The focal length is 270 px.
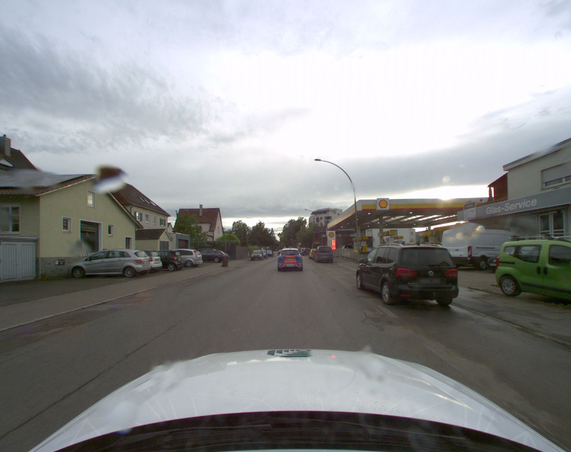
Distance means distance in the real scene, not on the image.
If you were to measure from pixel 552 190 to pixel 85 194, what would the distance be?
94.1ft

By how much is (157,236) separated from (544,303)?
1129 inches

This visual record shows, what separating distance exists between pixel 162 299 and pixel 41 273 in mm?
10185

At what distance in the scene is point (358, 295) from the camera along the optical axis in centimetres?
857

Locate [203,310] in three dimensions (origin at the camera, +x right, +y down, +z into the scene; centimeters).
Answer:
(-213, 217, 684)

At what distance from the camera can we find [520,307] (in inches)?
253

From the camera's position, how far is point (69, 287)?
449 inches

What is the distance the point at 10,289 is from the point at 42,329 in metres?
8.26

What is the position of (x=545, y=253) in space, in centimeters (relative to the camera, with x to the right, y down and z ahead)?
(810, 87, 838)

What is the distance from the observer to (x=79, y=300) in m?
8.90

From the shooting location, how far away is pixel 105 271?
1491 centimetres

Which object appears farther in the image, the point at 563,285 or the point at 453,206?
the point at 453,206

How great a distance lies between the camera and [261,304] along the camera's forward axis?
729cm

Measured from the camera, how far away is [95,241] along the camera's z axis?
21482mm

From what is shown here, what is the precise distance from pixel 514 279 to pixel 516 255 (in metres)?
0.69

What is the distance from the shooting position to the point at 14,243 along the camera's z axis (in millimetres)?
12995

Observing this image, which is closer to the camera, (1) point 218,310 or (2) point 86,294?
(1) point 218,310

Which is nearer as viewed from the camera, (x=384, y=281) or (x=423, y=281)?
(x=423, y=281)

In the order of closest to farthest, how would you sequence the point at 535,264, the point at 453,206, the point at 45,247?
1. the point at 535,264
2. the point at 45,247
3. the point at 453,206

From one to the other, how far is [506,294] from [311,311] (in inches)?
247

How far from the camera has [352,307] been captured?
22.3 ft

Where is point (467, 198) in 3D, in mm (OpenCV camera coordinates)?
(18027, -2566, 27061)

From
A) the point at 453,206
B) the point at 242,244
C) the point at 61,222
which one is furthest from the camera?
the point at 242,244
